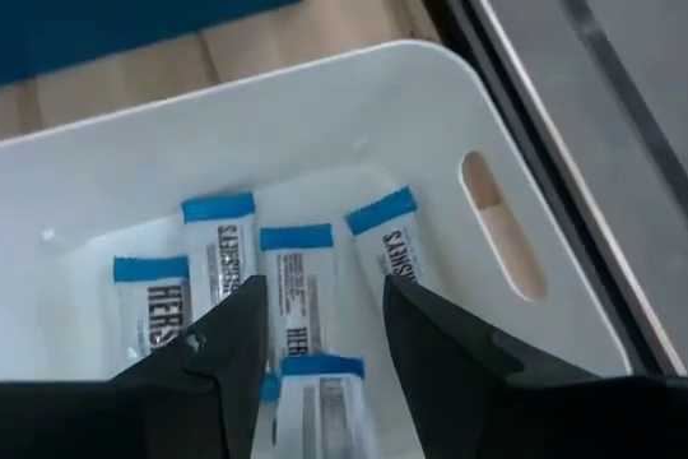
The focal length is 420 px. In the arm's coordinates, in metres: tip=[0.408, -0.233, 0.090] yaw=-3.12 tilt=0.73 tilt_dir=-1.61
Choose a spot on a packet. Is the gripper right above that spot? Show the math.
Packet: pixel (218, 217)
Spot straight below the gripper: (315, 332)
Gap right in the picture ≈ -0.044 m
Gap up in the picture ≈ 0.052 m
Picture right, in the arm's axes = (cos(yaw), sin(yaw)) = (cos(-3.12), sin(-3.12)) = (-1.000, -0.022)
Picture up, in the arm's axes = (-sin(yaw), cos(yaw)) = (0.022, -1.000)
Move = gap right × picture right + gap up × picture up = -0.044 × (-1.000, -0.022) + 0.052 × (0.022, -1.000) = (0.045, -0.051) m
Goal = tip + move = (0.408, -0.233) + (0.045, -0.051) = (0.453, -0.284) m
Length of the move = √(0.045² + (-0.051)²) = 0.068 m
Lined up (within 0.02 m)? 0.068 ≥ 0.02, so no
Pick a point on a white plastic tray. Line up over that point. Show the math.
White plastic tray: pixel (21, 211)
Spot straight below the gripper: (315, 332)
Gap right in the picture ≈ -0.114 m
Gap up in the picture ≈ 0.039 m
Picture right, in the arm's axes = (cos(yaw), sin(yaw)) = (cos(-3.12), sin(-3.12)) = (-1.000, -0.022)
Picture up, in the arm's axes = (-sin(yaw), cos(yaw)) = (0.022, -1.000)
Move = gap right × picture right + gap up × picture up = -0.114 × (-1.000, -0.022) + 0.039 × (0.022, -1.000) = (0.115, -0.036) m
Goal = tip + move = (0.408, -0.233) + (0.115, -0.036) = (0.523, -0.269) m
Length of the move = √(0.115² + (-0.036)²) = 0.121 m
Lined up before the move (within 0.02 m)? 0.121 ≥ 0.02, so no
